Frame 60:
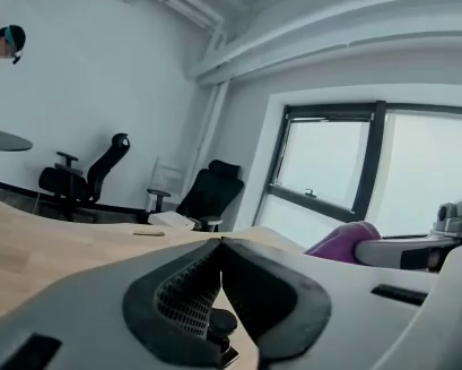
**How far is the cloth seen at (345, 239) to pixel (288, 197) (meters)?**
about 1.46 meters

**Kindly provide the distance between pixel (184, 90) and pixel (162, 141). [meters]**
about 0.75 meters

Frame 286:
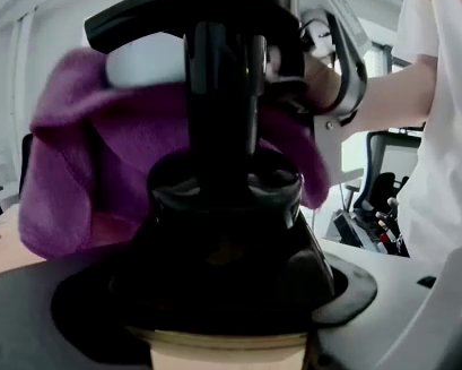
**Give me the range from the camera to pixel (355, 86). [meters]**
about 0.09 meters

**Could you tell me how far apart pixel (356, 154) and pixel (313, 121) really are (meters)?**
about 1.58 meters

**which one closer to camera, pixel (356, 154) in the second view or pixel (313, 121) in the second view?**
pixel (313, 121) in the second view

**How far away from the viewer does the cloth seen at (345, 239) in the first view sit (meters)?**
about 0.17 meters

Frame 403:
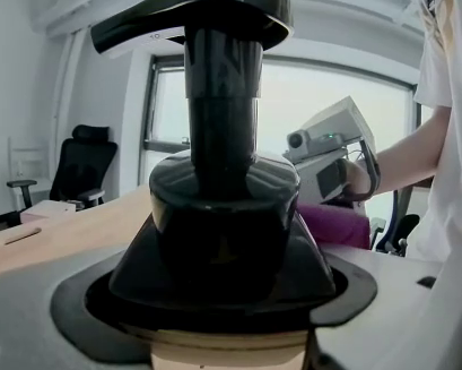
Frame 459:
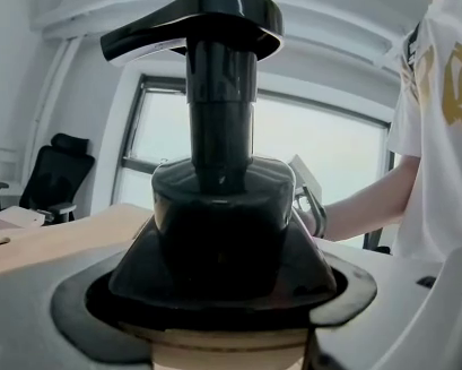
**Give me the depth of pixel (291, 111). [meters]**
about 1.39 meters

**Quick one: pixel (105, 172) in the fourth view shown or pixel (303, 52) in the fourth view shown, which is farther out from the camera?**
pixel (105, 172) in the fourth view shown

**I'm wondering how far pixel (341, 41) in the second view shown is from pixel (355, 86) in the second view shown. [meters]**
about 0.03 meters

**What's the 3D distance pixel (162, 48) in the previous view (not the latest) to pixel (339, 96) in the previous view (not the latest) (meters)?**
about 1.58 meters

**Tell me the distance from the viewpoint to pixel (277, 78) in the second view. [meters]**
about 0.08 meters

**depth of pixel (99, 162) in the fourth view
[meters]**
about 1.15 meters

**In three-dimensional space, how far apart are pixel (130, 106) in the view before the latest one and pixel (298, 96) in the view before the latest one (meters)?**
about 1.42 meters

